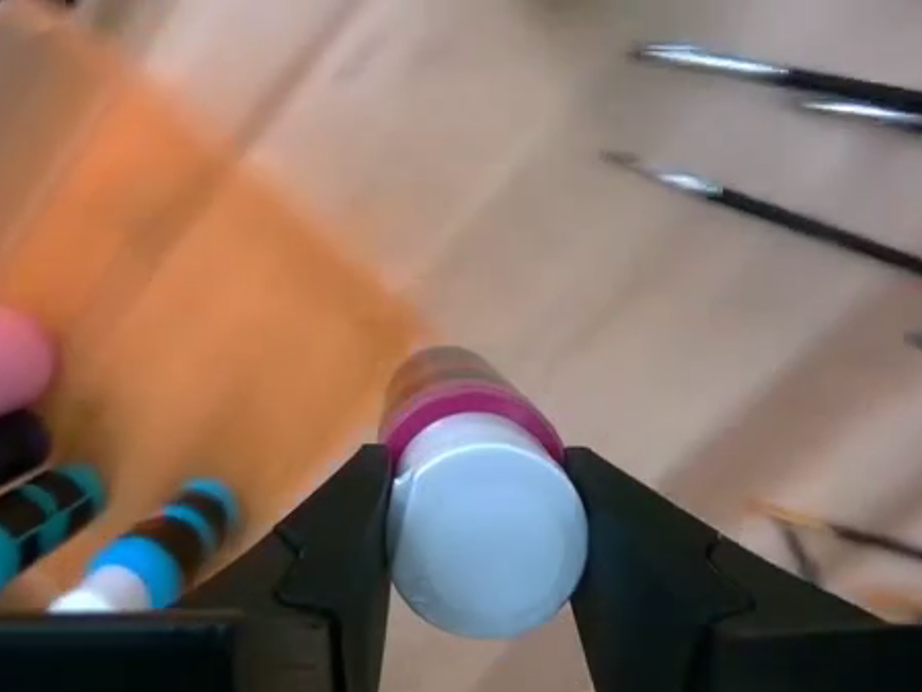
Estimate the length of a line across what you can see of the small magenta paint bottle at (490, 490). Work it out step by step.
Actual size: about 2.3 cm
Opposite edges: (391, 498), (571, 485)
Apparent size = sqrt((571 - 391)^2 + (498 - 485)^2) = 180 px
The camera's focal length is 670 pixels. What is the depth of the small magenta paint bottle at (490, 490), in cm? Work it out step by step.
Distance = focal length * actual size / apparent size = 670 * 2.3 / 180 = 8.6 cm
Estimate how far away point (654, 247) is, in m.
0.27
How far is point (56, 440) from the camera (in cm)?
32.4
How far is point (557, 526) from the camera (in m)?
0.09
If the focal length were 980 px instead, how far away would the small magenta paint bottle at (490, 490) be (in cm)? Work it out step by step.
Distance = focal length * actual size / apparent size = 980 * 2.3 / 180 = 12.5 cm
